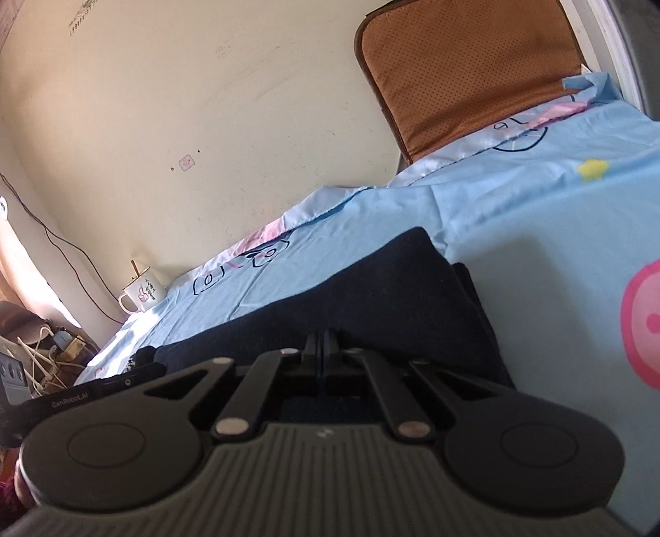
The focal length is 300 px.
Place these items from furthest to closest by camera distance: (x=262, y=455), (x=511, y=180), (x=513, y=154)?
(x=513, y=154)
(x=511, y=180)
(x=262, y=455)

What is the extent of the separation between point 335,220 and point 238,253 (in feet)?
0.70

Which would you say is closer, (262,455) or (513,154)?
(262,455)

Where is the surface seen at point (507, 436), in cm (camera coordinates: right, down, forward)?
(3.8, 3.5, 4.8)

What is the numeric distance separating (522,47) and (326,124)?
34.2 cm

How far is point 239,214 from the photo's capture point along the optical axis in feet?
1.86

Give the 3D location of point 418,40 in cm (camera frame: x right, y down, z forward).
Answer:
(13.3, -31.6, 33.0)

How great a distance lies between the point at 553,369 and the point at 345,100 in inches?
17.43

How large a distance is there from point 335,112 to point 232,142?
0.19 meters

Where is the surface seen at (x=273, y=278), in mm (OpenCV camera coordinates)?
(-60, 15, 368)

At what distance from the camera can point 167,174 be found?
541mm

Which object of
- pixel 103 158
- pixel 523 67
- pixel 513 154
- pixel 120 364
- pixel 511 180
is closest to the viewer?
pixel 511 180

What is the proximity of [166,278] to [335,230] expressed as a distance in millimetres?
512

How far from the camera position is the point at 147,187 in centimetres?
56.3

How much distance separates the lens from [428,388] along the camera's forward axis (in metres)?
0.07

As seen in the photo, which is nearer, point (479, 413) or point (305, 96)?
point (479, 413)

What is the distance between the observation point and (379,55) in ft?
1.17

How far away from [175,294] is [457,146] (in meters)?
0.56

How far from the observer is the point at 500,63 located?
0.32 metres

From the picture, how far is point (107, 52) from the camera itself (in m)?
0.40

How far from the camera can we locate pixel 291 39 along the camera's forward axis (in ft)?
1.24

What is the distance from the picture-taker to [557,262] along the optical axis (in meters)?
0.14

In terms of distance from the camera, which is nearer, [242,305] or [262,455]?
[262,455]
